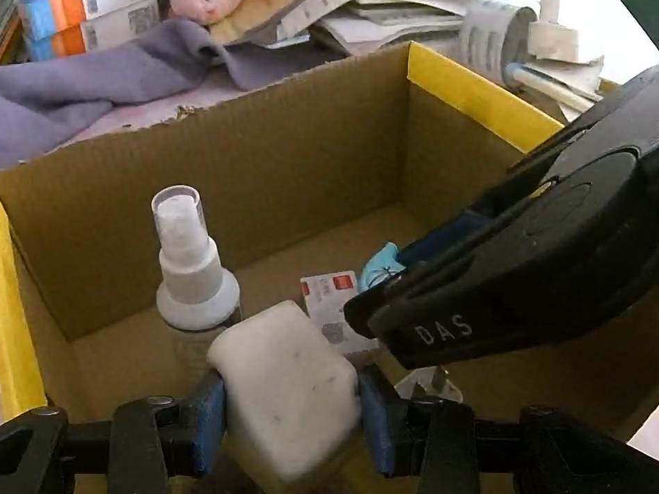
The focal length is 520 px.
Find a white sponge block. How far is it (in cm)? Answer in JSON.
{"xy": [287, 390], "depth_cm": 14.1}
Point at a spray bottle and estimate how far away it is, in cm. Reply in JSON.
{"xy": [191, 266], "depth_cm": 18.2}
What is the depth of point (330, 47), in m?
0.464
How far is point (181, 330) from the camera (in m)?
0.196
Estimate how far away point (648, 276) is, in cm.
8.4
